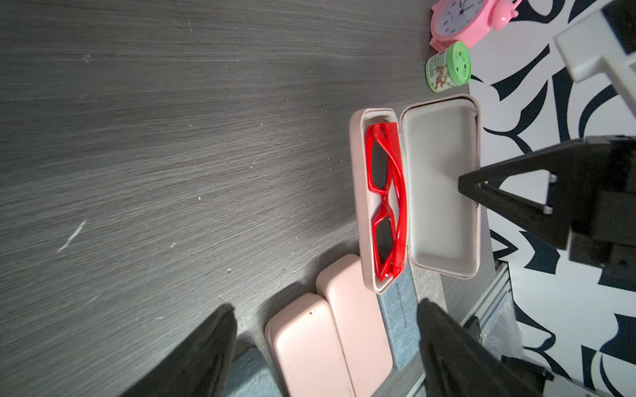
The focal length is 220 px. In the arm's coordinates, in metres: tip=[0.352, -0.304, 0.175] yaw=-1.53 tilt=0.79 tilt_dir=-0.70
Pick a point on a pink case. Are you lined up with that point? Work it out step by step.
Pink case: pixel (352, 301)
Going straight down, the gripper lands at: (236, 256)
Offset right in the picture ≈ 0.127 m
Offset up in the picture ≈ -0.058 m
Picture right, in the arm's axes = (cos(yaw), sin(yaw)) = (cos(-1.53), sin(-1.53)) = (0.041, -0.999)
Picture up, in the arm's axes = (-sin(yaw), cos(yaw)) = (0.999, 0.041)
Move = offset right × picture right + offset up × picture up = 0.127 × (0.041, -0.999) + (-0.058) × (0.999, 0.041) = (-0.053, -0.129) m
Target = tip + move = (0.352, -0.304) + (-0.053, -0.129) = (0.299, -0.433) m
Distance to move = √((-0.053)² + (-0.129)²) = 0.139 m
Lined up (within 0.02 m)? 0.139 ≥ 0.02, so no
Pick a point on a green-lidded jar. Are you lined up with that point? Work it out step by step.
Green-lidded jar: pixel (447, 68)
Going straight down, the gripper lands at: (236, 256)
Offset right in the picture ≈ 0.333 m
Offset up in the picture ≈ 0.275 m
Picture right, in the arm's axes = (cos(yaw), sin(yaw)) = (cos(-1.53), sin(-1.53)) = (0.041, -0.999)
Picture up, in the arm's axes = (-sin(yaw), cos(yaw)) = (0.999, 0.041)
Move = offset right × picture right + offset up × picture up = 0.333 × (0.041, -0.999) + 0.275 × (0.999, 0.041) = (0.288, -0.321) m
Target = tip + move = (0.352, -0.304) + (0.288, -0.321) = (0.640, -0.625) m
Distance to move = √(0.288² + (-0.321)²) = 0.431 m
Lined up (within 0.02 m)? 0.431 ≥ 0.02, so no
